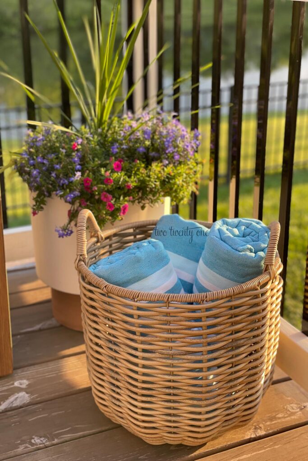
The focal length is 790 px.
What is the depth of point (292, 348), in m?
2.040
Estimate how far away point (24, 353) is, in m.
2.169
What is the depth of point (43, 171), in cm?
209.6
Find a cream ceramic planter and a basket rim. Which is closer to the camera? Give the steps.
Cream ceramic planter: pixel (66, 247), depth: about 218.1 cm
Basket rim: pixel (170, 296), depth: about 162.9 cm
Compare the depths: 162.9 < 218.1
Closer: basket rim
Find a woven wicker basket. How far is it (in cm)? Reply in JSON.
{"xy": [172, 348], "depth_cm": 166.9}
